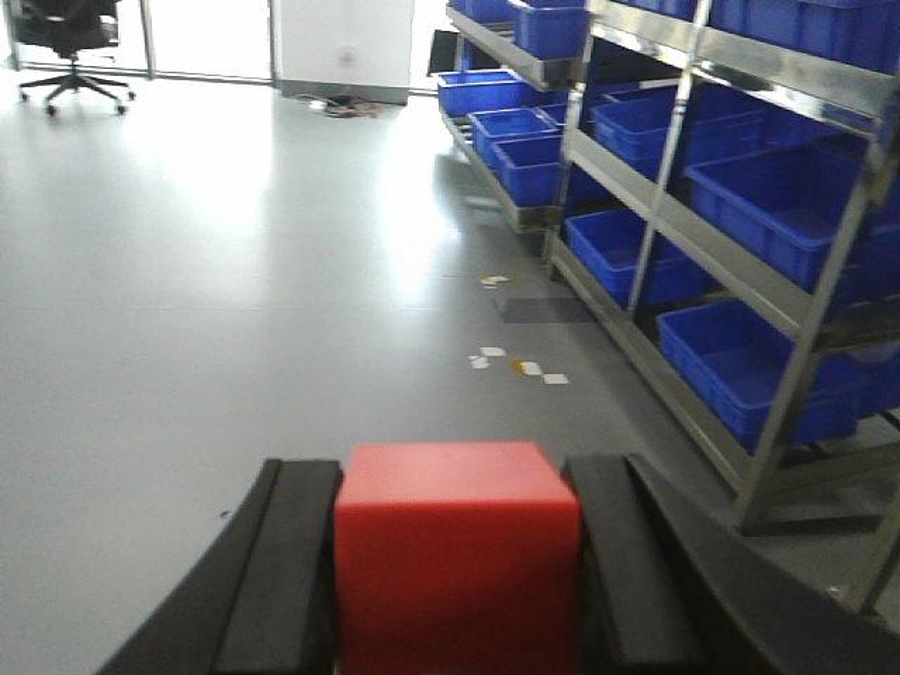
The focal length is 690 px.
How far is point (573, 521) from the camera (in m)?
0.09
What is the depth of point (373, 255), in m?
2.66
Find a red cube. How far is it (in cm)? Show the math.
Pixel: (457, 535)
Edge pixels: (336, 558), (575, 558)
Apparent size = 575 - 336 = 239 px
Real size: about 3.2 cm
Depth = focal length * real size / apparent size = 690 * 3.2 / 239 = 9.2 cm
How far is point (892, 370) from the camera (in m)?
1.56
